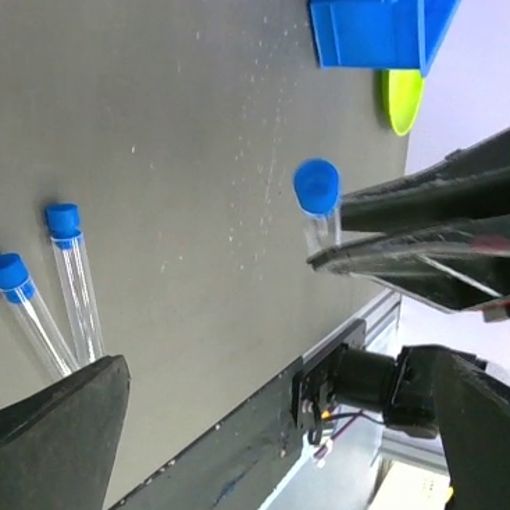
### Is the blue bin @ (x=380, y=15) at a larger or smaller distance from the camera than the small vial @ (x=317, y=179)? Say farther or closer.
farther

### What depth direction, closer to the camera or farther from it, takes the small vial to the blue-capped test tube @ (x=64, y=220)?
farther

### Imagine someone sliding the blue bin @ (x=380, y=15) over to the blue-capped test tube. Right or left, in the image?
left

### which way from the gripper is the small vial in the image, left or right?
right

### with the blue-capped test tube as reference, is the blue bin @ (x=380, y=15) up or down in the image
up

